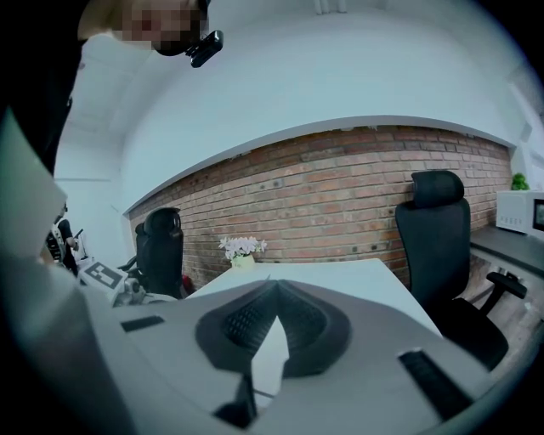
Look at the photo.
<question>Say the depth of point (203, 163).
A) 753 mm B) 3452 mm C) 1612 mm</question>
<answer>A</answer>
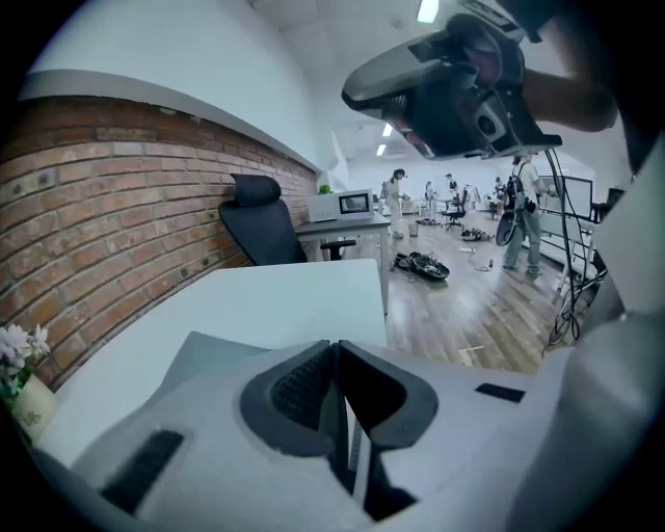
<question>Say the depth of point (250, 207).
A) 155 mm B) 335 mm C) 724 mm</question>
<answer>C</answer>
